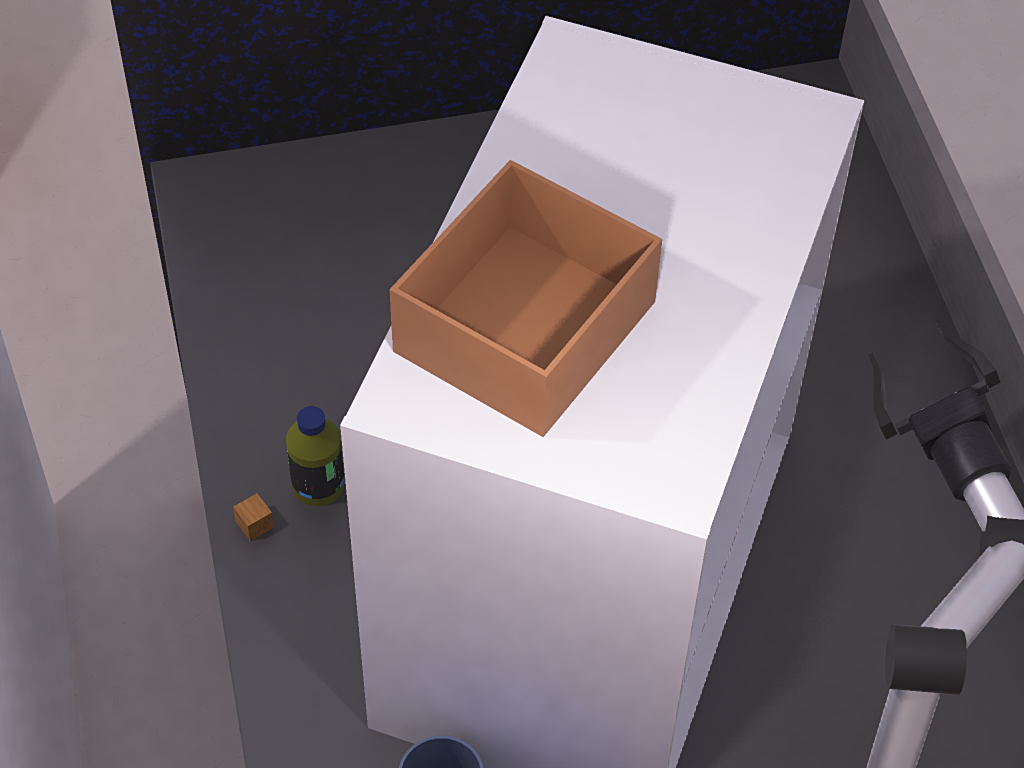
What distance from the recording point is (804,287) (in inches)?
84.30

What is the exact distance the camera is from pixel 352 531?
1833 millimetres

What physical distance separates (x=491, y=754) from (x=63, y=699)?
95.2 cm

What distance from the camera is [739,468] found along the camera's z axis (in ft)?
6.587

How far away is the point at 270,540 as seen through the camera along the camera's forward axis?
228.0cm

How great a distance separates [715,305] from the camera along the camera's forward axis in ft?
5.844

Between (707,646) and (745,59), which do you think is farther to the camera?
(745,59)

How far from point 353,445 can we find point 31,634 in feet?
3.318

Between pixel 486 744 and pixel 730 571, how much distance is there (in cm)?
35.4

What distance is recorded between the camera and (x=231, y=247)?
2.524 meters

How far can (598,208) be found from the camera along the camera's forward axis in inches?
68.19

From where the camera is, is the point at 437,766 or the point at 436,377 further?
the point at 437,766

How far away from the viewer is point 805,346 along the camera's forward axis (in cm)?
222.2

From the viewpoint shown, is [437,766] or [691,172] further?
[437,766]

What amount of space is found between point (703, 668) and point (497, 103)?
843mm

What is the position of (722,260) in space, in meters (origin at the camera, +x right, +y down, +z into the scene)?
(0.185, -0.108, 1.811)

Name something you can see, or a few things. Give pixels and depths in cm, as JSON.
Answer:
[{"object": "bin", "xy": [525, 296], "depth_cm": 178.0}, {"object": "cube", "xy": [253, 517], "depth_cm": 226.1}]

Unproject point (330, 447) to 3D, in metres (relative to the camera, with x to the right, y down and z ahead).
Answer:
(-0.197, 0.069, 2.236)
